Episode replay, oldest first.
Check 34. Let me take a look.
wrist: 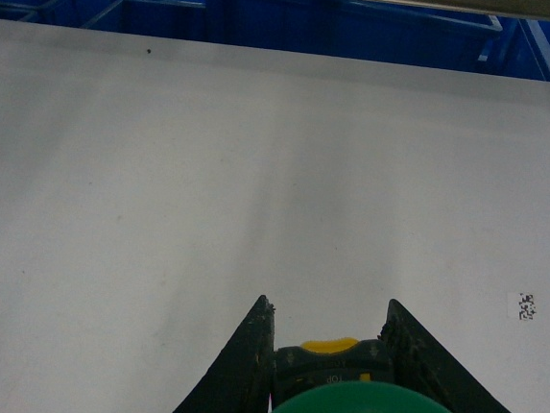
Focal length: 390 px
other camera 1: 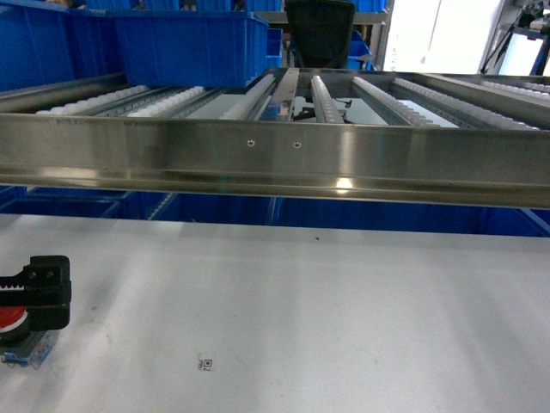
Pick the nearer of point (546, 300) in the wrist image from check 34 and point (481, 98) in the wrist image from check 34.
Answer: That would be point (546, 300) in the wrist image from check 34.
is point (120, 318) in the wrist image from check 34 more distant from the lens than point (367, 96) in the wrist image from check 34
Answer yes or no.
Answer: No
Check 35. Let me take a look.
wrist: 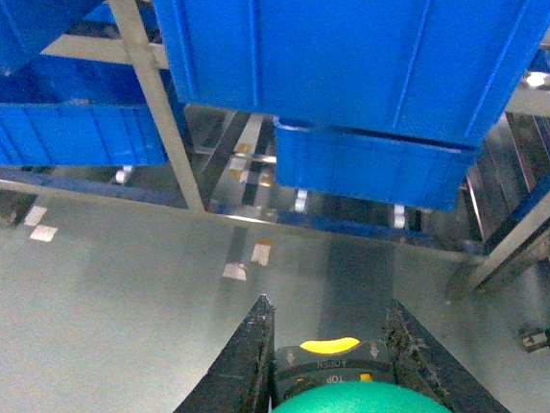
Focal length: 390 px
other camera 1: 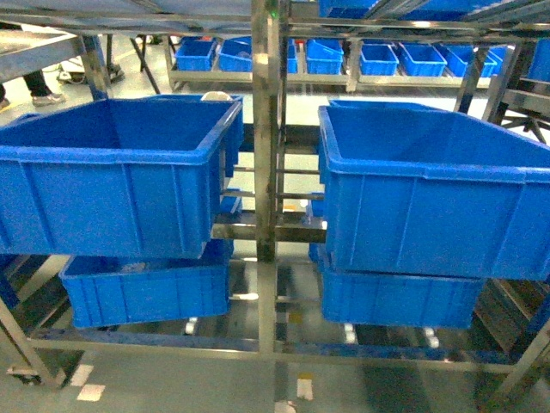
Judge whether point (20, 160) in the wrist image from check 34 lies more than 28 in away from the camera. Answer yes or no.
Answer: No
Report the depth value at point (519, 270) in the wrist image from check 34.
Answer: Point (519, 270) in the wrist image from check 34 sits about 9.9 in away.
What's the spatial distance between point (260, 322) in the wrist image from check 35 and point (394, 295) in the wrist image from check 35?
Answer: 40.1 in
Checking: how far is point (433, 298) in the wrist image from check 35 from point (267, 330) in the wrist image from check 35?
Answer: Roughly 41.4 in in a straight line.
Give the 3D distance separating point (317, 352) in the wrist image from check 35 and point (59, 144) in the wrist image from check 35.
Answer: That's roughly 38.9 in.
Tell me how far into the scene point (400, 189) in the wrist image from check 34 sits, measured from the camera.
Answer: Maybe 11.5 in.
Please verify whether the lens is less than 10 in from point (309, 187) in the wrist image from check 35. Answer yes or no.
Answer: No
